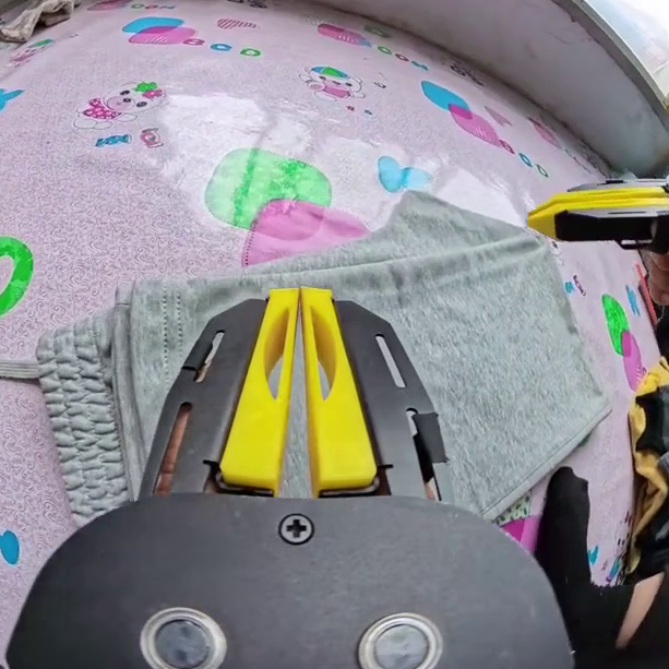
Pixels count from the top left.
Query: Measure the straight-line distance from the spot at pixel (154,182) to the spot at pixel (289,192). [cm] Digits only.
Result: 13.3
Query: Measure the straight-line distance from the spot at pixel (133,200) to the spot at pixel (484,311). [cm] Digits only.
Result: 34.6
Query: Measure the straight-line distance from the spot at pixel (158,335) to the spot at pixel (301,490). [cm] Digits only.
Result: 13.2
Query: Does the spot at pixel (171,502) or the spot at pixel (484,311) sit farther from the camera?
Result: spot at pixel (484,311)
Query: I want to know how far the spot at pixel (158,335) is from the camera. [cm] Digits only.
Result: 15.8
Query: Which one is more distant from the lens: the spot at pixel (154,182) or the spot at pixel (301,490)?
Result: spot at pixel (154,182)
